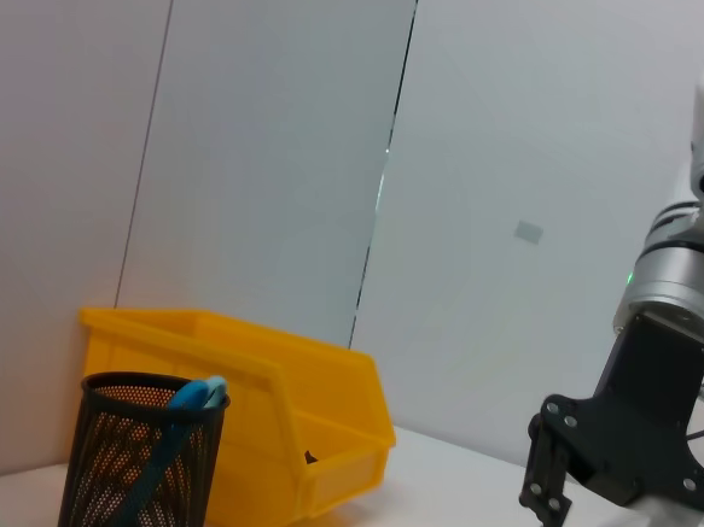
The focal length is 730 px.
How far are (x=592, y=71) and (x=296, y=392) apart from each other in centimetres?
51.3

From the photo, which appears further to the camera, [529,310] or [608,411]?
[529,310]

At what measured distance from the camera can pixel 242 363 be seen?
19.25 inches

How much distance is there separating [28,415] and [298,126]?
1.267 feet

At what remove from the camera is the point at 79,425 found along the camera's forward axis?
15.88 inches

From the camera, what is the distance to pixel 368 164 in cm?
91.5

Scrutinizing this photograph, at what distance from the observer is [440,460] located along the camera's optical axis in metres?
0.796

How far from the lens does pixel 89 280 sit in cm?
56.7

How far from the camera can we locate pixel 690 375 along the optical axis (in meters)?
0.400

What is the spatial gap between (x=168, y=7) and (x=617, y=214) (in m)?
0.524

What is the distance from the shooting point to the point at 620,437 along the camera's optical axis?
0.378m

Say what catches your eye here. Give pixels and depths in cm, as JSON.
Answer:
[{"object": "yellow bin", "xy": [292, 433], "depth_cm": 47.2}, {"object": "pen holder", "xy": [135, 468], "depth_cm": 38.9}]

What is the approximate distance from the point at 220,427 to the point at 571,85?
623 millimetres

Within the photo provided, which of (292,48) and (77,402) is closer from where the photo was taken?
(77,402)

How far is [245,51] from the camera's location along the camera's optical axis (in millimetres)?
677

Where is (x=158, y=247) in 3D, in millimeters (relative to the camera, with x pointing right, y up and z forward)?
(-164, 13, 625)

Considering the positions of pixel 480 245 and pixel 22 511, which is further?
pixel 480 245

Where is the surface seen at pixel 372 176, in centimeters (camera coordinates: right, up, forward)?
(2.6, 11.0, 92.7)
